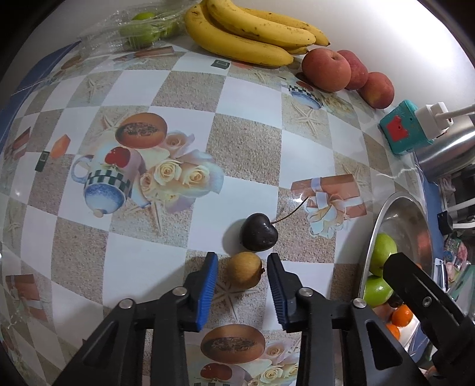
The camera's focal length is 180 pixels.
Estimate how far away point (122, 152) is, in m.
0.13
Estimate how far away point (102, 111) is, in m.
0.13
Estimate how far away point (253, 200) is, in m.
0.15
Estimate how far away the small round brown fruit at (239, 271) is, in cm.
12.3
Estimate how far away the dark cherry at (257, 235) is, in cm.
12.6
